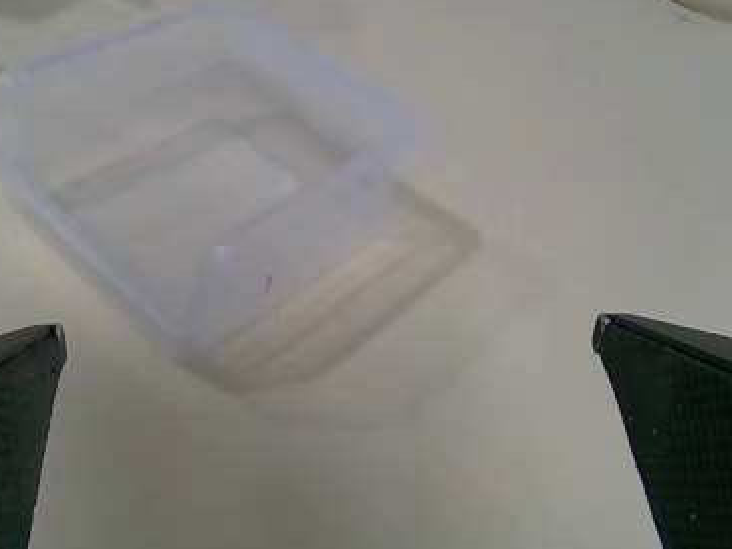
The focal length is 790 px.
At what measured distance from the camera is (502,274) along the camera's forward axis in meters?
0.290

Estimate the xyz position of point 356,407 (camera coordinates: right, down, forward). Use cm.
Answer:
(-0.3, 3.9, 23.5)

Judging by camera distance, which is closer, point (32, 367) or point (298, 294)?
point (32, 367)

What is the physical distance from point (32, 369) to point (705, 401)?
73 millimetres

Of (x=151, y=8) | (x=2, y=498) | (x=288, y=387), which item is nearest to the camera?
(x=2, y=498)

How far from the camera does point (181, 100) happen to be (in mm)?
323

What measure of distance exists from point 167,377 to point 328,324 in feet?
0.184

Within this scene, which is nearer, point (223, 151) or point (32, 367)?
point (32, 367)

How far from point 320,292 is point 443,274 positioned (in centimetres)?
4.6

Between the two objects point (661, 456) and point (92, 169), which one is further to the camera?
point (92, 169)

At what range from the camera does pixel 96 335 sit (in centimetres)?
23.2

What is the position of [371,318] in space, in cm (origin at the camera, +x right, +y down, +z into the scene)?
(0.1, 1.4, 26.3)

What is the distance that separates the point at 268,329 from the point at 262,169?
0.262 ft

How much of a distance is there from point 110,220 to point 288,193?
0.223ft

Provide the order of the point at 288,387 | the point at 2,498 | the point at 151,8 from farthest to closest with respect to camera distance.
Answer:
the point at 151,8
the point at 288,387
the point at 2,498

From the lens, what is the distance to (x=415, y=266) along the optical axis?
284 millimetres

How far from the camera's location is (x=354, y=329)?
25.8 cm

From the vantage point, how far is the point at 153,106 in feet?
1.042

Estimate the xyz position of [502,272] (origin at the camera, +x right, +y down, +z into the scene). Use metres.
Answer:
(0.048, -0.001, 0.291)

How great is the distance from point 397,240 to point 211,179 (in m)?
0.073

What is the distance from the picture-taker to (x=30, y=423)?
87mm

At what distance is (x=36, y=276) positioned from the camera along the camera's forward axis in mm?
243

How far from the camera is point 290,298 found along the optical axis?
10.28 inches
